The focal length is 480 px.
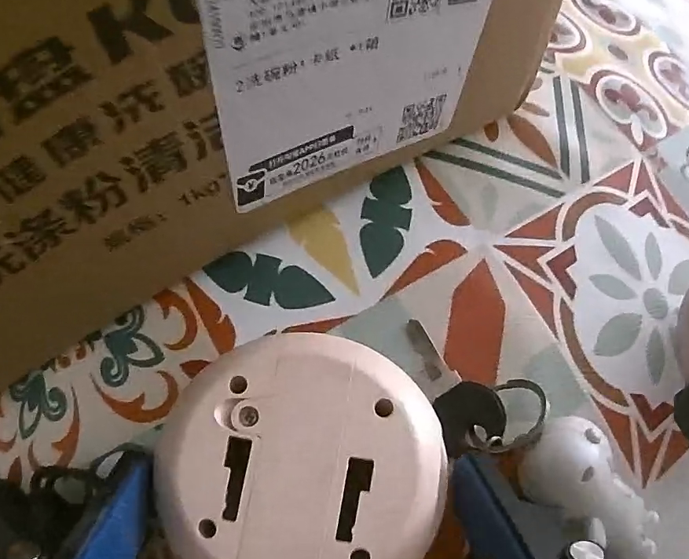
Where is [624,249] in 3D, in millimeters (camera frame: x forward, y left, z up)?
(156, -103, 13)

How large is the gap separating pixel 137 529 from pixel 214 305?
0.07 m

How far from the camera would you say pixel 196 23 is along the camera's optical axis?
73mm

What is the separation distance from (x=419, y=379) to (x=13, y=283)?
0.375 feet

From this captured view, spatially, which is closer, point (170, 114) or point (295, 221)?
point (170, 114)

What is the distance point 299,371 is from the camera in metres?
0.11

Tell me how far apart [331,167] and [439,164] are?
5.0cm

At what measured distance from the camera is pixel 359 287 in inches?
5.93

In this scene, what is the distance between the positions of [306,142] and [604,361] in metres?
0.11

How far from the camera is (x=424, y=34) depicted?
0.11 meters

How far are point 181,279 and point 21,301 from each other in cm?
5.1

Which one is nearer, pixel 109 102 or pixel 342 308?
pixel 109 102

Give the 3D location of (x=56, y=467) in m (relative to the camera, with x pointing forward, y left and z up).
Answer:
(0.121, 0.089, -0.056)

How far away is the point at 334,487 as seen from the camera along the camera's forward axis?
0.318 feet

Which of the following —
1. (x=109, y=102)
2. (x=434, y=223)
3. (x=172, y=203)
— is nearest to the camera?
(x=109, y=102)

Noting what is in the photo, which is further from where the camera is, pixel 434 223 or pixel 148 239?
pixel 434 223

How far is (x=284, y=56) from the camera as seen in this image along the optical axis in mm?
91

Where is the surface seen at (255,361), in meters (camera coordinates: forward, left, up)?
(0.110, 0.021, -0.019)

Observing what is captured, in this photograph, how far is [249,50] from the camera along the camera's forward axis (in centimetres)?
8.5

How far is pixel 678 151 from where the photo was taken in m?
0.17

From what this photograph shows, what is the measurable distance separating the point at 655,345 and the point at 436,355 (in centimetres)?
8.2

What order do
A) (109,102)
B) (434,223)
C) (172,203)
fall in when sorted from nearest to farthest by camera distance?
(109,102) < (172,203) < (434,223)

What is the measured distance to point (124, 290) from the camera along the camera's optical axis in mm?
130
